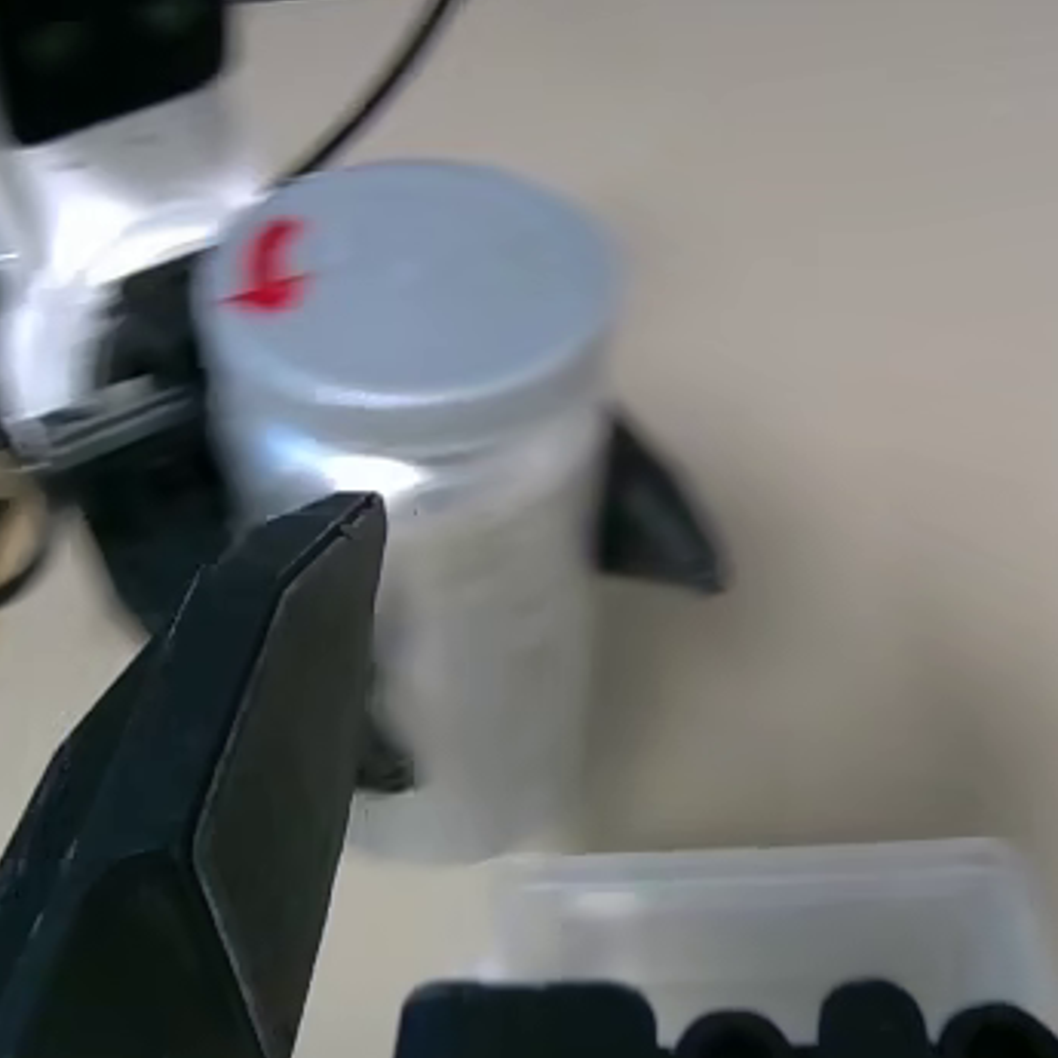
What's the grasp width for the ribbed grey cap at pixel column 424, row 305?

5.1 centimeters.

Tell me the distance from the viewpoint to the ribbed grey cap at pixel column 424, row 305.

14.7 centimeters.

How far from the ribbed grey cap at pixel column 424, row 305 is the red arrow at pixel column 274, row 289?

1.9 centimeters.

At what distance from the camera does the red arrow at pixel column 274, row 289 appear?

14.8 centimeters.

